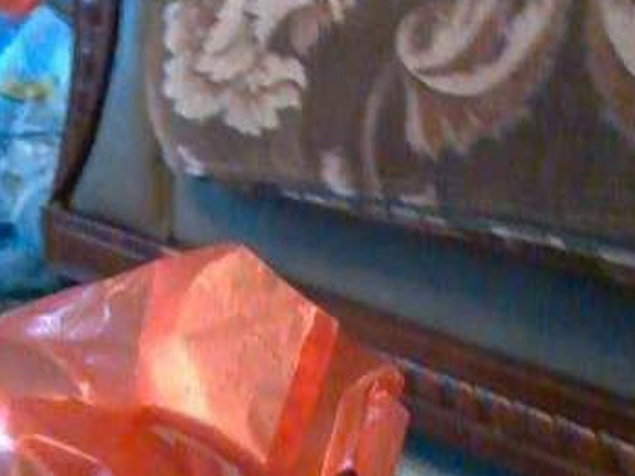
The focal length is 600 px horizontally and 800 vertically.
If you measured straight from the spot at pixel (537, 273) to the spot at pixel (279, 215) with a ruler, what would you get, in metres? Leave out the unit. 0.299
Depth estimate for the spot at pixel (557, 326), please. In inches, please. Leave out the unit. 21.9
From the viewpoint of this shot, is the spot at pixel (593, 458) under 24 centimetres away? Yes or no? No
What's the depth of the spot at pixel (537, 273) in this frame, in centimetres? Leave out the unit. 55.8
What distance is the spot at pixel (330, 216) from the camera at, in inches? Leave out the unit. 26.4
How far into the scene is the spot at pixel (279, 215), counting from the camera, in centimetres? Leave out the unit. 71.3
